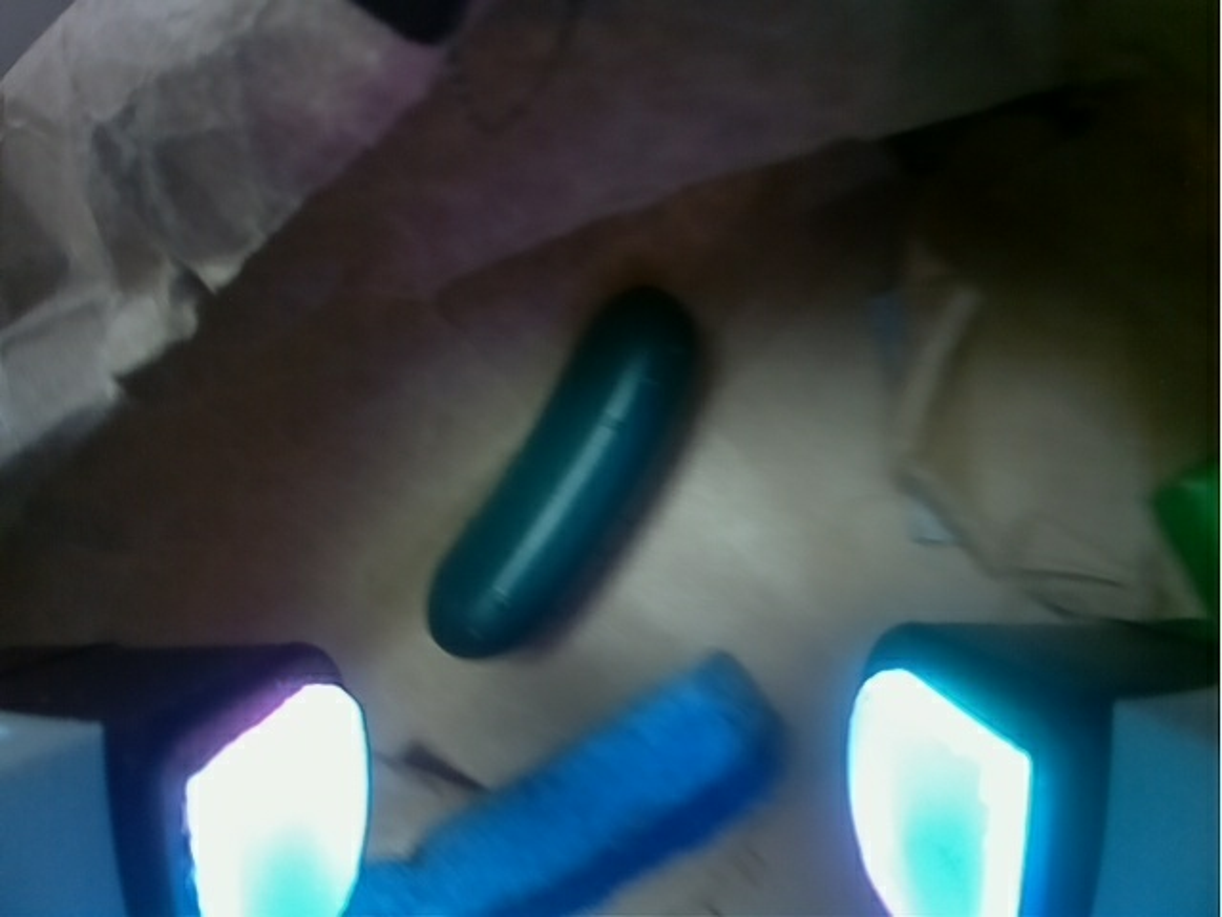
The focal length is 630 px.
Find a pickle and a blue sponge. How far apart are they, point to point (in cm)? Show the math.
Pickle: at (564, 470), depth: about 11.1 cm
Blue sponge: at (592, 810), depth: about 9.1 cm
Gap in the image plane: about 5.0 cm
Depth gap = 11.1 - 9.1 = 2.0 cm
Total distance = sqrt(gap in the image plane^2 + depth gap^2) = sqrt(5.0^2 + 2.0^2) = 5.4 cm
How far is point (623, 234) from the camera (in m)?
0.131
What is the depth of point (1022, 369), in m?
0.106
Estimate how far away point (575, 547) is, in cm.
11.1
